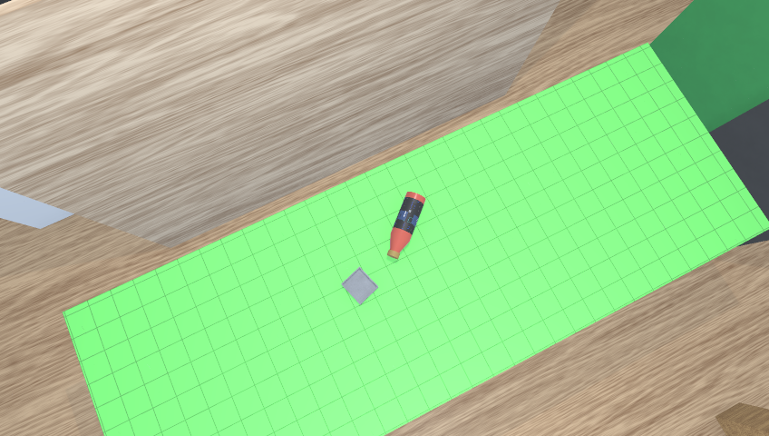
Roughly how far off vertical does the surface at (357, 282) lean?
90 deg.
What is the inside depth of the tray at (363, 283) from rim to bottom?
1cm.
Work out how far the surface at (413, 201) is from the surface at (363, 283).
24cm.
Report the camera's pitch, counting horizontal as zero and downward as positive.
77 deg.
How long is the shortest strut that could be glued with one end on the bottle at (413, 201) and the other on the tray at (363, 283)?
7cm.
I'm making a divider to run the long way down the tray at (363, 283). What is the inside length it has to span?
6cm.
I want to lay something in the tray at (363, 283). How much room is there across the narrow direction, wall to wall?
6cm.
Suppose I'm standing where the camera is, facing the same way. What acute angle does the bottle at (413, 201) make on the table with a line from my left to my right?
69 deg.
